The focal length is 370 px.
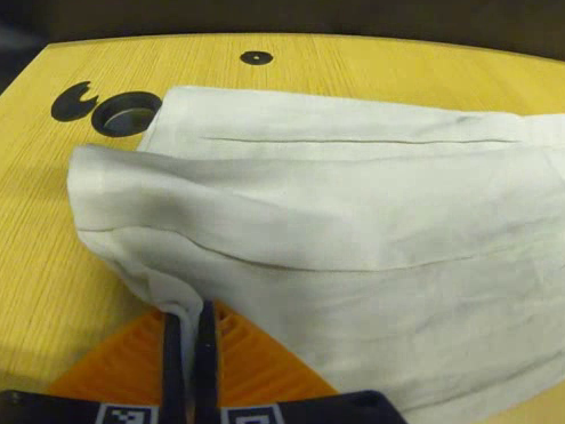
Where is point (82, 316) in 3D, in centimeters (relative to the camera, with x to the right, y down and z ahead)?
(-8.8, 5.9, 14.5)

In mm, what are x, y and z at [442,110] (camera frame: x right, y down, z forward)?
(122, -77, 244)

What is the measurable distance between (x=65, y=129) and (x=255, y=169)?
141 millimetres

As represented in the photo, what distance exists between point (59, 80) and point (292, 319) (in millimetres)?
282

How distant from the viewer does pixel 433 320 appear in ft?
0.514

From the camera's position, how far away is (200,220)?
0.561 feet

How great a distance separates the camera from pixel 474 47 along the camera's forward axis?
12.56 inches

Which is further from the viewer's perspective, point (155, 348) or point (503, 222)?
point (503, 222)

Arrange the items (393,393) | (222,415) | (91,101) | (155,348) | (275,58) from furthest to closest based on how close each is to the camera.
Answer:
(275,58) > (91,101) > (393,393) > (155,348) > (222,415)

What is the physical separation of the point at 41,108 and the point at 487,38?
430mm

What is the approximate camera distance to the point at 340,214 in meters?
0.186

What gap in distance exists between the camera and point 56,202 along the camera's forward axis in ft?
0.577

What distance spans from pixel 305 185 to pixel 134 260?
9.7 cm

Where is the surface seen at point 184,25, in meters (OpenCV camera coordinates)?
(-0.082, -0.189, 0.279)

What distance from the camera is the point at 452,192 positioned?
0.663 feet

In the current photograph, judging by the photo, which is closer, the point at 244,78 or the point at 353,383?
the point at 353,383

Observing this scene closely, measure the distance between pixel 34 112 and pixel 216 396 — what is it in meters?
0.264

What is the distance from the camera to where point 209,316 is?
0.132m

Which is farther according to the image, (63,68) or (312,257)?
(63,68)

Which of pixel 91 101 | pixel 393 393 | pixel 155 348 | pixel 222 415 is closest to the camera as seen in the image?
pixel 222 415

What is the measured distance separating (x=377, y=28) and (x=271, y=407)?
33.8 centimetres

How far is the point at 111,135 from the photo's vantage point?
0.214 m

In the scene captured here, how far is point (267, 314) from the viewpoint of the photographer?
15.3 cm
